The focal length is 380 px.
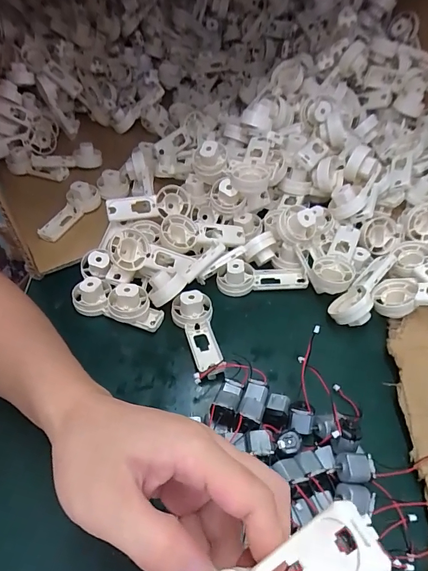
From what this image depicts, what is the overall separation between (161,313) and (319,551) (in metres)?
0.272

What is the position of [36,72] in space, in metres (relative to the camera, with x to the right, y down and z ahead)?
(-0.257, -0.301, 0.581)

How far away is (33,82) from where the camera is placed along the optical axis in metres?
0.580

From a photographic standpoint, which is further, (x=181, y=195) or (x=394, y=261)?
(x=181, y=195)

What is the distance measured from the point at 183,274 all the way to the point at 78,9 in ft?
1.871

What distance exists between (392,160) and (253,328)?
1.010 feet

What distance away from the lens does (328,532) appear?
123mm

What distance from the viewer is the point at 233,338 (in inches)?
14.47

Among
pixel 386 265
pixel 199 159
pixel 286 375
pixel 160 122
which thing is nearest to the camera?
pixel 286 375

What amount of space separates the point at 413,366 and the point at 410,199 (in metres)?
0.241

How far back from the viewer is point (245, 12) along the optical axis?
74.6 centimetres

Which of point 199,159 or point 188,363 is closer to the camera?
point 188,363

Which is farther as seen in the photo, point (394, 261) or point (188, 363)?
point (394, 261)

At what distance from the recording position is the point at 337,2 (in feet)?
2.188

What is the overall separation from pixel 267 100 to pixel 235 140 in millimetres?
60

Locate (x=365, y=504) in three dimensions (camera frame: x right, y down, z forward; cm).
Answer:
(10.0, 14.6, 24.4)

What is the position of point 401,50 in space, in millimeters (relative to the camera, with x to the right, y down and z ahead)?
(265, -329, 605)

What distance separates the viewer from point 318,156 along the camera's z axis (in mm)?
467

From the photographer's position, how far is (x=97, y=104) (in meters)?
0.623

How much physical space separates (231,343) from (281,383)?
62 millimetres

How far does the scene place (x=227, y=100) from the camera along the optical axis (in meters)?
0.638

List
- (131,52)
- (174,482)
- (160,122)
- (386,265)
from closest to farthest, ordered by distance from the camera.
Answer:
(174,482) → (386,265) → (160,122) → (131,52)

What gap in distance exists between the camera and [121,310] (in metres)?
0.359
